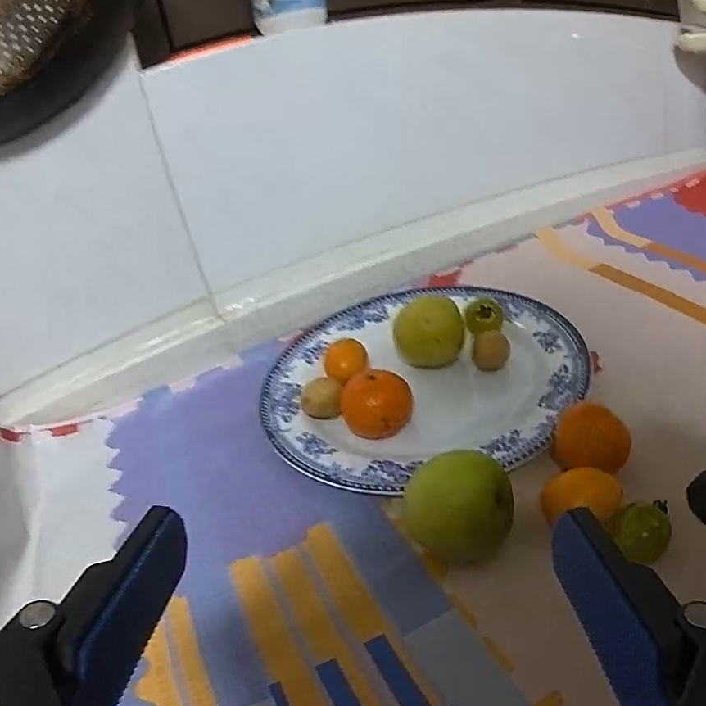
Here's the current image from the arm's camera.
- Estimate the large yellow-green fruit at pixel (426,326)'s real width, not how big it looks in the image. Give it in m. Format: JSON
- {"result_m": 0.048}
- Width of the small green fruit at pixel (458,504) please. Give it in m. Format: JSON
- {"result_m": 0.048}
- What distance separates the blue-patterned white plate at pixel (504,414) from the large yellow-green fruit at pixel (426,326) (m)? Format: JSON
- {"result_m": 0.077}
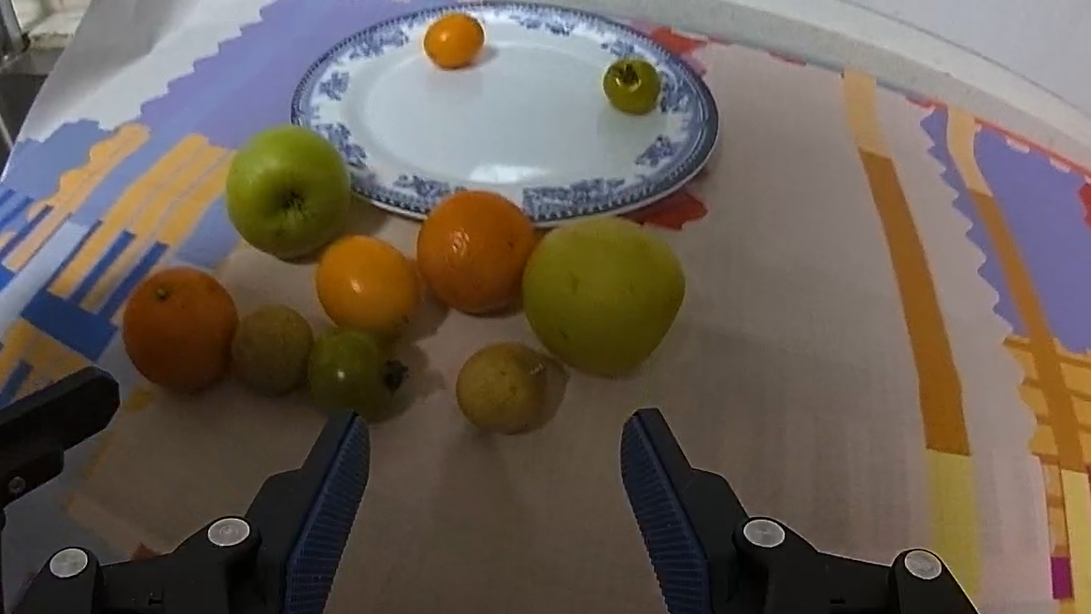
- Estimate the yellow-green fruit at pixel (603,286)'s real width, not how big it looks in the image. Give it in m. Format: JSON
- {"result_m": 0.045}
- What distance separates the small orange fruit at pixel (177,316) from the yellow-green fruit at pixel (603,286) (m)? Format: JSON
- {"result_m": 0.128}
